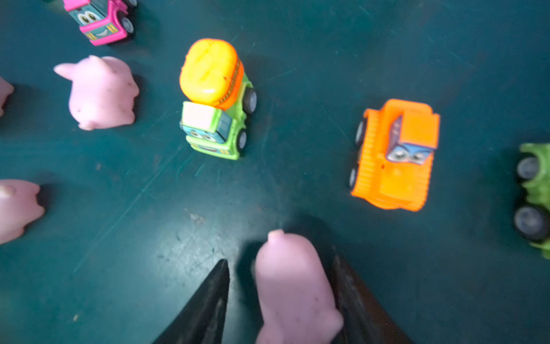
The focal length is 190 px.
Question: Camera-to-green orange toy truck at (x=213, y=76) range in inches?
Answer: approximately 3.4 in

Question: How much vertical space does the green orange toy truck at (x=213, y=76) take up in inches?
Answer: approximately 1.4 in

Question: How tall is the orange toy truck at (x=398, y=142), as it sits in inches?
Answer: approximately 1.3 in

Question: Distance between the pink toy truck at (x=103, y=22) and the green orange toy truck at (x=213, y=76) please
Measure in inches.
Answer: approximately 4.4 in

